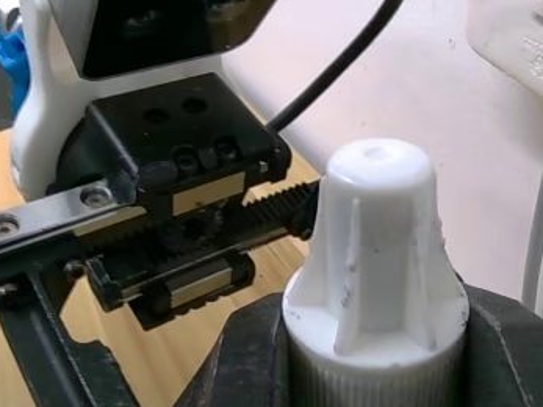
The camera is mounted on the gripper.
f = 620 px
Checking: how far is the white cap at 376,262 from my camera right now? 7.4cm
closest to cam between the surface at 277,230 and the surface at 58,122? the surface at 58,122
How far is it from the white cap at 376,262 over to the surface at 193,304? 10.2cm
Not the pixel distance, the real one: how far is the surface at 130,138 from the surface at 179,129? 1.1cm
